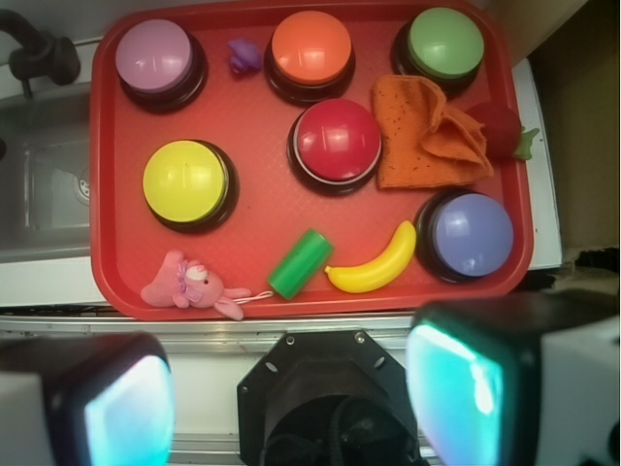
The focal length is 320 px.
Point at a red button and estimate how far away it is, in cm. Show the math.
Pixel: (338, 142)
Edges: (294, 143), (379, 137)
Size in the image = √((379 - 294)² + (143 - 137)²) = 85 px
True size ≈ 7.4 cm
Depth = focal length × true size / size in the image = 320 × 7.4 / 85 = 27.9 cm
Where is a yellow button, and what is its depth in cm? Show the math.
Pixel: (186, 183)
Edges: (143, 181), (225, 181)
Size in the image = 225 - 143 = 82 px
True size ≈ 6.9 cm
Depth = focal length × true size / size in the image = 320 × 6.9 / 82 = 26.9 cm
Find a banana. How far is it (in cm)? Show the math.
Pixel: (374, 263)
Edges: (336, 287), (416, 240)
Size in the image = √((416 - 336)² + (287 - 240)²) = 93 px
True size ≈ 8.3 cm
Depth = focal length × true size / size in the image = 320 × 8.3 / 93 = 28.6 cm
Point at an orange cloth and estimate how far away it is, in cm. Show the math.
Pixel: (426, 132)
Edges: (429, 80), (436, 186)
Size in the image = √((436 - 429)² + (186 - 80)²) = 106 px
True size ≈ 9.4 cm
Depth = focal length × true size / size in the image = 320 × 9.4 / 106 = 28.4 cm
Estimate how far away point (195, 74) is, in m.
0.285
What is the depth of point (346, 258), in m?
0.295
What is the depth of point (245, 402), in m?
0.264
